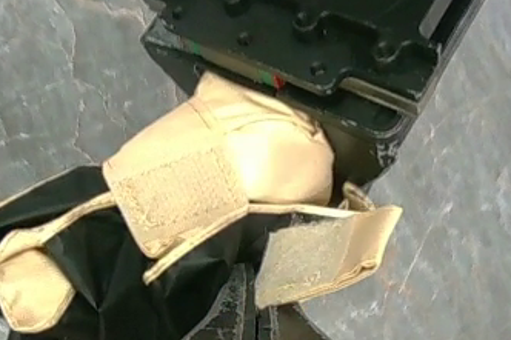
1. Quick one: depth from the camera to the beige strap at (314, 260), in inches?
About 5.0 in.
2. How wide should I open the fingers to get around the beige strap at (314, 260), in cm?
That'd be about 1.5 cm.
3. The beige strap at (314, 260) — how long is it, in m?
I'd put the beige strap at (314, 260) at 0.028 m.
